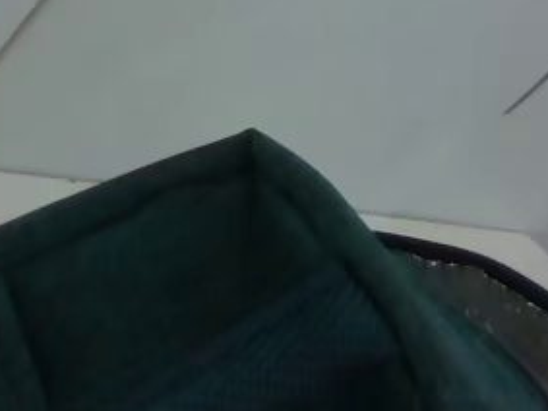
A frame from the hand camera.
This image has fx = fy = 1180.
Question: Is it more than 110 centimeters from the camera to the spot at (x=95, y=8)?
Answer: Nope

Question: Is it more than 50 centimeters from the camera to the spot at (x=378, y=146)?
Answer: Yep

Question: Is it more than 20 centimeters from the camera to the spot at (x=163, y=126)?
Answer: Yep

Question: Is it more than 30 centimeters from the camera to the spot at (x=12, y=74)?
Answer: Yep

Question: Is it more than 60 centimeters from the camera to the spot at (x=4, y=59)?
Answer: Nope

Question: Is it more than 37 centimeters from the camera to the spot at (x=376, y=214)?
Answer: Yep

